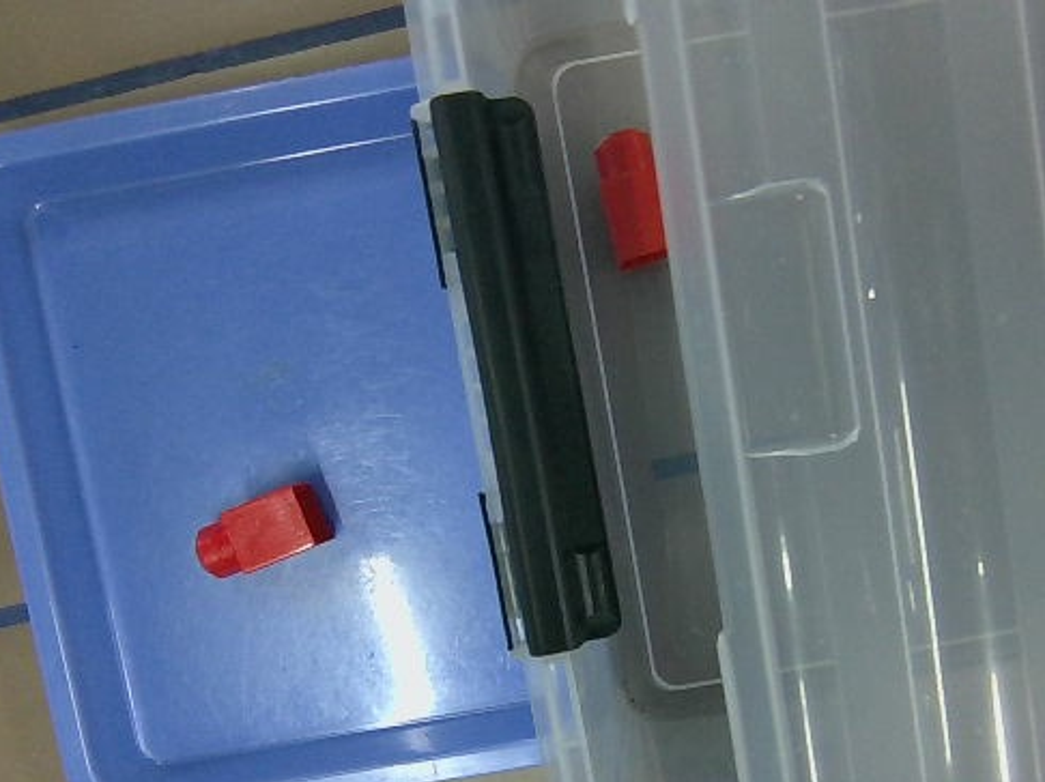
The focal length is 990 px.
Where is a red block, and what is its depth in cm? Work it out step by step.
Position in the image: (280, 525)
Opposite edges: (198, 559), (321, 507)
Apparent size = sqrt((321 - 198)^2 + (559 - 507)^2) = 134 px
True size ≈ 6.2 cm
Depth = focal length * true size / apparent size = 990 * 6.2 / 134 = 45.8 cm
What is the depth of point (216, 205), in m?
0.484
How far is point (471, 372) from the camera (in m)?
0.328
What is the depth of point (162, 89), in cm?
48.3
